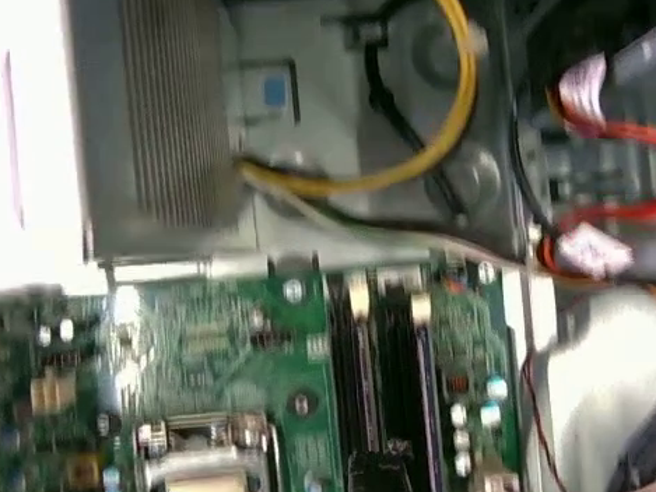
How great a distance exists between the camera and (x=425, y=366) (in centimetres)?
18.5

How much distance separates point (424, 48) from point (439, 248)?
81 mm

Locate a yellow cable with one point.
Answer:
[467, 78]

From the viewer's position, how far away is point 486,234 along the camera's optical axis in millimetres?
219

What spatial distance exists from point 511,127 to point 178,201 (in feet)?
0.492

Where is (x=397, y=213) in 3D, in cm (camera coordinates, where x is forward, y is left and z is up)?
(21.9, -2.8, 1.3)

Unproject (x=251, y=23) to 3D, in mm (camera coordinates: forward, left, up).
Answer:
(222, 30, 88)

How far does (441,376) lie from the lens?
8.01 inches

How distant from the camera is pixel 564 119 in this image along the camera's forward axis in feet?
0.535

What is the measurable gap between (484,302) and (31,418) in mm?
177

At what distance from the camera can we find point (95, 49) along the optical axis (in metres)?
0.075

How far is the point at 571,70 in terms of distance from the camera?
0.514 ft

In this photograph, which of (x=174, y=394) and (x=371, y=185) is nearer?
(x=371, y=185)

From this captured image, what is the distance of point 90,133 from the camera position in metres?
0.071

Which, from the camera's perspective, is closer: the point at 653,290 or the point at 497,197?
the point at 653,290

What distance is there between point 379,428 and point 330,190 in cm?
9.1

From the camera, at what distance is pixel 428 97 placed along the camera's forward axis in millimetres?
221
